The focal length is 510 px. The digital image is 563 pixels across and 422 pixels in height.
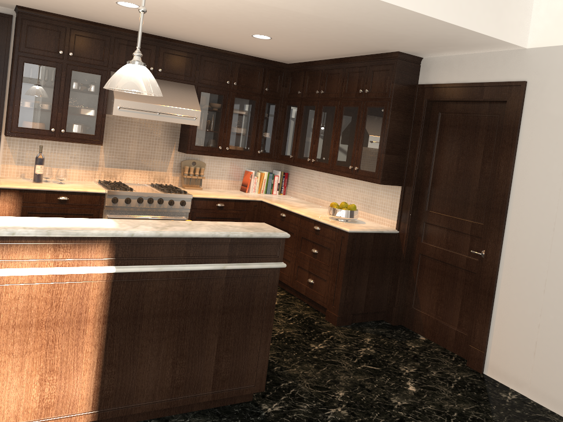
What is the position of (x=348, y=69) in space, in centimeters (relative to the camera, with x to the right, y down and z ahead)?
(71, -149, 526)

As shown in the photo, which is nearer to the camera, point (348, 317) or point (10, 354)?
point (10, 354)

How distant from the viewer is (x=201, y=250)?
2.88 meters

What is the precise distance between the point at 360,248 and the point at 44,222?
297cm

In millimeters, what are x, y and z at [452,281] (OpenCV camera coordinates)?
(1508, 622, 4577)

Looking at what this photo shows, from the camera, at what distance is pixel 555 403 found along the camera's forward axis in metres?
3.69

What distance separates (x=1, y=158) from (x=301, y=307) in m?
3.39

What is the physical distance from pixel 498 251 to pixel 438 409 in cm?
131

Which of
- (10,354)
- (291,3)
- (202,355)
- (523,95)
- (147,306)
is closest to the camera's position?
(10,354)

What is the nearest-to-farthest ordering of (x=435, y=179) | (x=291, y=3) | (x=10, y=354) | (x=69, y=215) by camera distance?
(x=10, y=354) → (x=291, y=3) → (x=435, y=179) → (x=69, y=215)

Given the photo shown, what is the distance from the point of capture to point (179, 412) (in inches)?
122

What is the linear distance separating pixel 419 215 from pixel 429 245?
0.31 m

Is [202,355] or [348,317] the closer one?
[202,355]

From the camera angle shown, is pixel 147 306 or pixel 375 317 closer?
pixel 147 306

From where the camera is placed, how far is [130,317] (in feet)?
9.01

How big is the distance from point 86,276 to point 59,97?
10.3 feet

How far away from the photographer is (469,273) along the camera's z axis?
442 cm

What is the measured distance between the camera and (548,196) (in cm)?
373

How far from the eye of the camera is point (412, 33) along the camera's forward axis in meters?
3.86

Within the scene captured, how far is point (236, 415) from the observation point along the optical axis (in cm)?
314

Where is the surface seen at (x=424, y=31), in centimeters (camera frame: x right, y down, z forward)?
(108, -135, 373)

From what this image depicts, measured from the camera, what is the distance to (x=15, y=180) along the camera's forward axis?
16.6ft

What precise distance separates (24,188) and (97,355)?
272 cm
